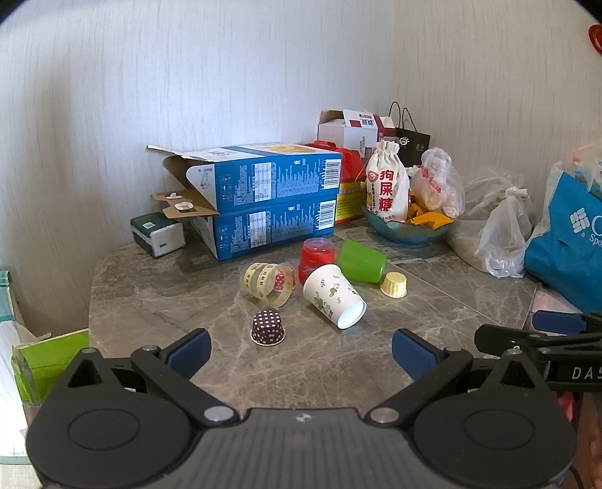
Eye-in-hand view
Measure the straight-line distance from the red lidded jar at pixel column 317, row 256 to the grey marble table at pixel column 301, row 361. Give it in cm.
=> About 17.8 cm
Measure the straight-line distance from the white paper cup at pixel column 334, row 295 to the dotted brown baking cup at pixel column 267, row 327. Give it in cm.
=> About 10.1 cm
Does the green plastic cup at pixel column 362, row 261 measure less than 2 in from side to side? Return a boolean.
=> False
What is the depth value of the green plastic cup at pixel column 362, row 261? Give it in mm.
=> About 470 mm
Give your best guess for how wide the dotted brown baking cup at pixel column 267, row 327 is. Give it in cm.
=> About 4.5 cm
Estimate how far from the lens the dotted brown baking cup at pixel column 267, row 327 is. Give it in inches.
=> About 14.0 in
